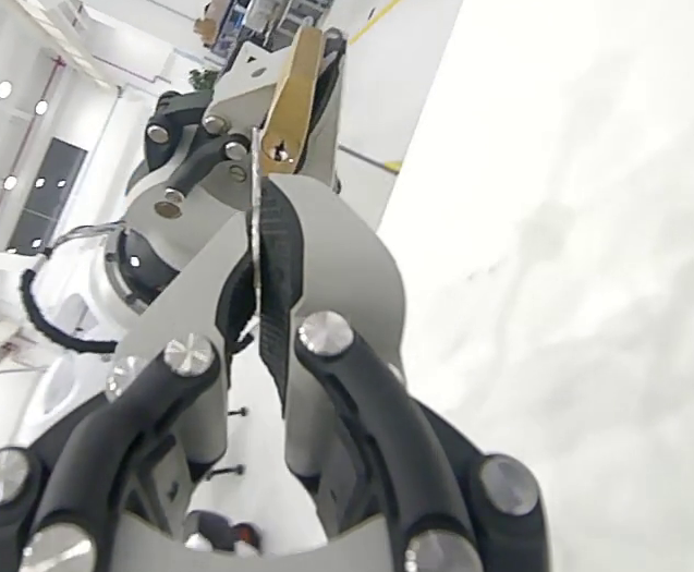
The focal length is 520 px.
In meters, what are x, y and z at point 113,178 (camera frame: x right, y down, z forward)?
(-2.774, -1.299, 5.871)

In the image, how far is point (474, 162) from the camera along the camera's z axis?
17.65 inches

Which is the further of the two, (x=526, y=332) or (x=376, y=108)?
(x=376, y=108)

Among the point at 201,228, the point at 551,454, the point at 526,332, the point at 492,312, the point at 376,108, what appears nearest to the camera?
the point at 201,228

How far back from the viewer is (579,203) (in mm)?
327

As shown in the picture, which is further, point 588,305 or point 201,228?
point 588,305

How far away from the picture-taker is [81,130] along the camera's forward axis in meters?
5.749

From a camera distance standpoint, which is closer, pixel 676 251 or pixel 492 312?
pixel 676 251

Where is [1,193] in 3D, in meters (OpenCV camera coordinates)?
(-4.079, -1.066, 5.471)

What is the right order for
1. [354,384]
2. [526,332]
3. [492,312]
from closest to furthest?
[354,384] → [526,332] → [492,312]

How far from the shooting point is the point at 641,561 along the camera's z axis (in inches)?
9.31

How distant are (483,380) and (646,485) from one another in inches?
4.83

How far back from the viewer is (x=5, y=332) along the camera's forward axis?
5.771 meters

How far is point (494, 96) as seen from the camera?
0.450 metres

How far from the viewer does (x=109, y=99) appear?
5848 millimetres

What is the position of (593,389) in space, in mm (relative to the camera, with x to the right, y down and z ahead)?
(117, 48, 283)

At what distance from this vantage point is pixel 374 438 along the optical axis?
79 millimetres

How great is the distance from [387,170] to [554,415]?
2232 mm

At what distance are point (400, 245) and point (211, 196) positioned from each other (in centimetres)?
33.0

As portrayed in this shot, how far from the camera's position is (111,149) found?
5864 millimetres

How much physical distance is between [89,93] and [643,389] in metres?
6.845

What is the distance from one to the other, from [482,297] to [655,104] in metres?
0.156

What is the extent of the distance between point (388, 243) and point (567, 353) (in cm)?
27.4
